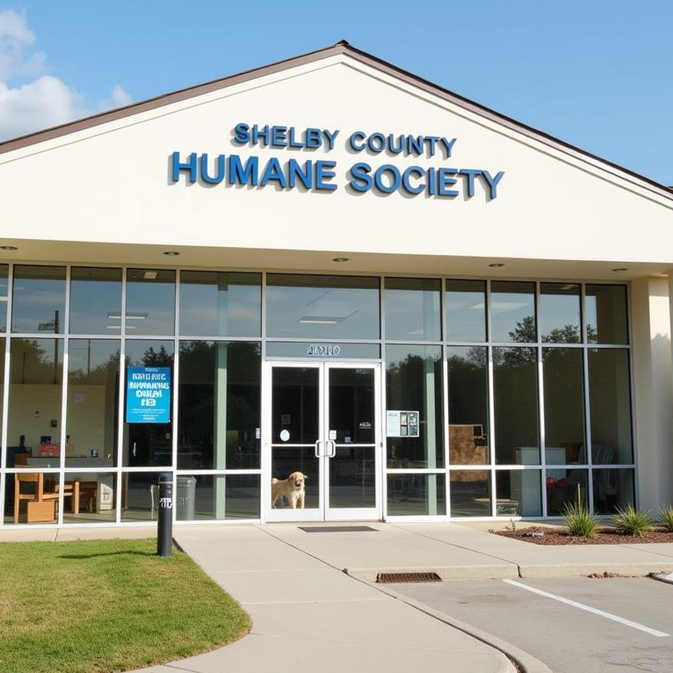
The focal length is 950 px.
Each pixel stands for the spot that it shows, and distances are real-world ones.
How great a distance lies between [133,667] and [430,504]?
10.7m

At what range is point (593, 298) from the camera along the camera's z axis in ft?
59.9

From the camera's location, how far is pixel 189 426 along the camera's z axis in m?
16.0

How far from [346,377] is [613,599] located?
7326mm

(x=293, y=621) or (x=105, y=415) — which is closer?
(x=293, y=621)

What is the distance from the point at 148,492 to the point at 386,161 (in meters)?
6.76

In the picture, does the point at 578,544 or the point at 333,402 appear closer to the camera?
the point at 578,544

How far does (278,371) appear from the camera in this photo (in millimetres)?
16570

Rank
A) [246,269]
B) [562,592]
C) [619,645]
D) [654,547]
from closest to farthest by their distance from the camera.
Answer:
[619,645] → [562,592] → [654,547] → [246,269]

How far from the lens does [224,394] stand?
16256 millimetres

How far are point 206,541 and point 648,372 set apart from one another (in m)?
8.84

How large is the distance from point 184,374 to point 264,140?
418cm

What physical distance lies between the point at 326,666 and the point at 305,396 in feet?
31.7

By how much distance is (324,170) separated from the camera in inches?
600

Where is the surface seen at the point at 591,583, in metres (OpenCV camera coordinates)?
(3.05, 2.95, 11.47)

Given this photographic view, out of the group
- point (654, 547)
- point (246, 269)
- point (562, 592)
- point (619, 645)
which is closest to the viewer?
point (619, 645)

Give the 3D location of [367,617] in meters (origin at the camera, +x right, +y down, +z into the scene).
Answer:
(0.29, 2.65, 9.02)

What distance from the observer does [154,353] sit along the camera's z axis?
52.6ft

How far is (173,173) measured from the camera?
14633 mm

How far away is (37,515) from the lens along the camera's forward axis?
15499 mm

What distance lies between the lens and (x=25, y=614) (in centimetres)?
854

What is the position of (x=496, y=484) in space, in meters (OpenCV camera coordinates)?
(2.91, 2.69, 17.36)

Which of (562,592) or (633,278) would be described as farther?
(633,278)
